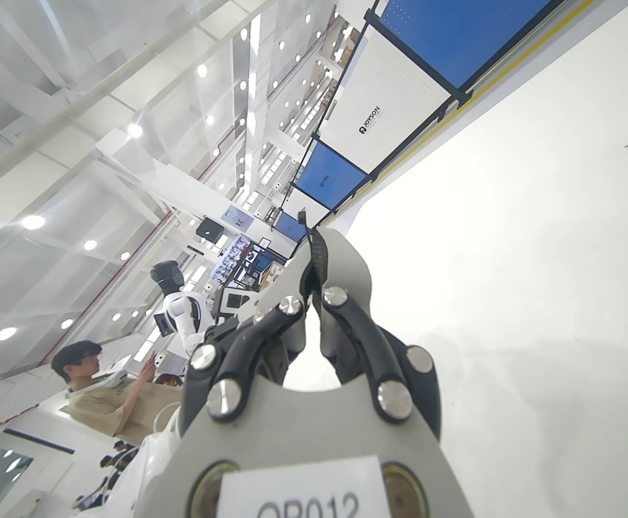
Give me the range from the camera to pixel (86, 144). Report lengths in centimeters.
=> 278.2 cm
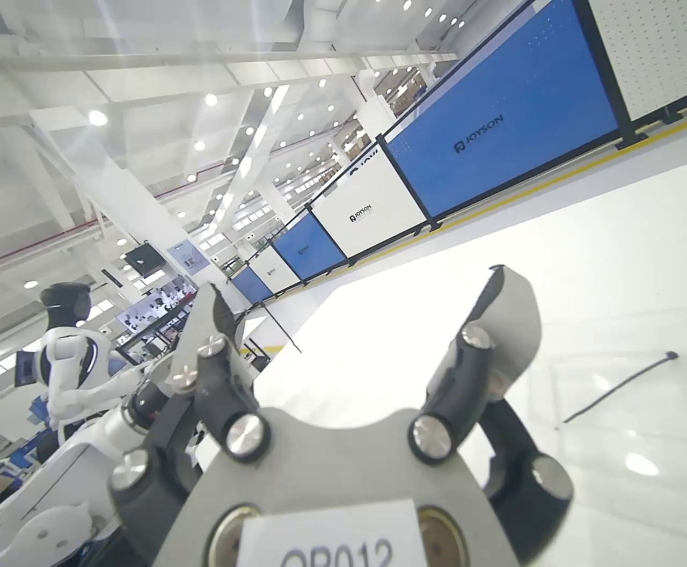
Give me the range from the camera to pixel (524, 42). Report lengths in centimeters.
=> 152.0 cm
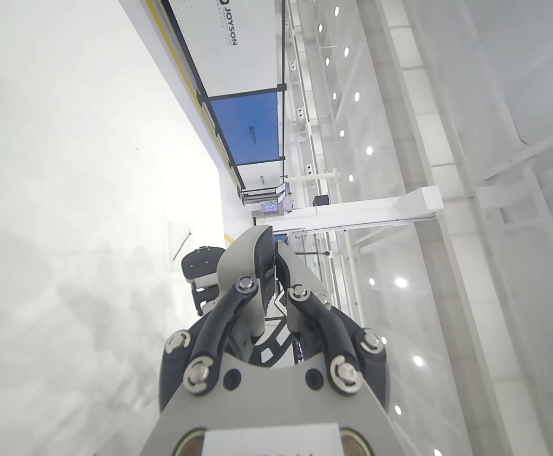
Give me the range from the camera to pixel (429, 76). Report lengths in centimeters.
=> 251.7 cm
